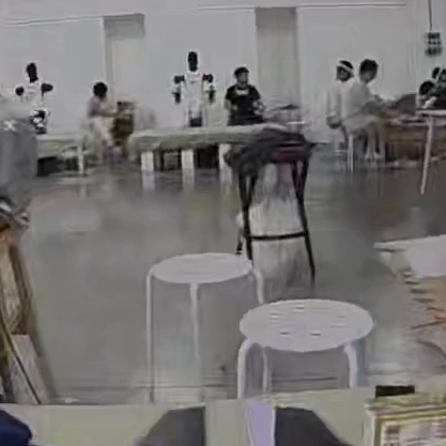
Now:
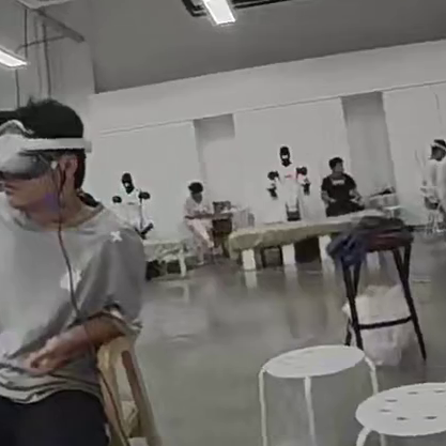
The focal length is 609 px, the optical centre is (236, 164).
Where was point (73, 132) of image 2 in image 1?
out of view
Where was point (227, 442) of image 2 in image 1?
[111, 344]
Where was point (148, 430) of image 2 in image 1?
[31, 328]
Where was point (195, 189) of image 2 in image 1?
[99, 89]
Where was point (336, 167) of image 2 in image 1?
[241, 77]
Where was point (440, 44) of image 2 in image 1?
out of view
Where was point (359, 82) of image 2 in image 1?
out of view
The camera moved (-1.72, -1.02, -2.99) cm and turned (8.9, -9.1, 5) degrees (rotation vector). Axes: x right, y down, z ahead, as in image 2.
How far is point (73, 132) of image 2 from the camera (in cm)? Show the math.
Match in image 1: out of view, so can't triangulate
Depth by eye ≈ 138.6 cm
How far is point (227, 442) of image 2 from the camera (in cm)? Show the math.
Match in image 1: (111, 344)
Lens distortion: too large to triangulate
Depth by eye ≈ 233.7 cm
